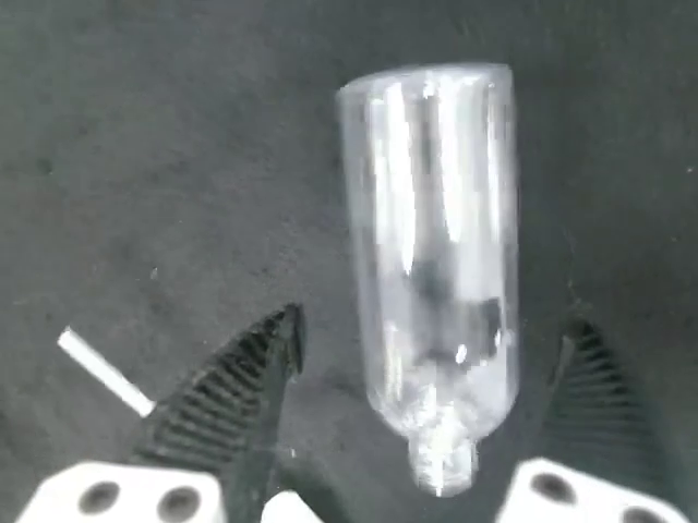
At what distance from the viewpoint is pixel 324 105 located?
14.2cm

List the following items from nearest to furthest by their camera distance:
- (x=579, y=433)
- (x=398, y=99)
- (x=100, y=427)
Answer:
(x=579, y=433)
(x=398, y=99)
(x=100, y=427)

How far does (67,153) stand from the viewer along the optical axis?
0.499 feet

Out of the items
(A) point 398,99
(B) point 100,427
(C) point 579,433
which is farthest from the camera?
(B) point 100,427

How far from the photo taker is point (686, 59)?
0.130 metres

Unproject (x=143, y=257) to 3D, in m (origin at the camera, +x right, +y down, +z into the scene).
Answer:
(-0.064, 0.001, 0.161)

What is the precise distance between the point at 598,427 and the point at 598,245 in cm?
7.5

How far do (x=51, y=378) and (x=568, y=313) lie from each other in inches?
6.97

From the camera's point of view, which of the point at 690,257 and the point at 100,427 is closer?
the point at 690,257

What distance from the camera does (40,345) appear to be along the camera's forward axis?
0.174m

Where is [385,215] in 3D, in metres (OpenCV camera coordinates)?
(0.012, -0.012, 0.141)

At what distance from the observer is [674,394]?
0.159 metres

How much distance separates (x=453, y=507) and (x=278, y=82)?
0.157 meters

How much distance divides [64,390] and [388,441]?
0.117 meters

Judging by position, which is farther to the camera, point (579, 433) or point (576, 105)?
point (576, 105)

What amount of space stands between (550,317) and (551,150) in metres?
0.051

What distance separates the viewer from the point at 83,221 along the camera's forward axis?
0.520 feet

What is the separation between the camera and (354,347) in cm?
16.4

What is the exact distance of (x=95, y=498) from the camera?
7.7 centimetres

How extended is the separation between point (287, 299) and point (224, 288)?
2.1 centimetres

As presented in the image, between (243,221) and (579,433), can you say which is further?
(243,221)

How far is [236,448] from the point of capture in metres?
0.090

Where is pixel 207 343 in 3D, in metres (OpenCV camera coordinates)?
(-0.046, 0.030, 0.169)
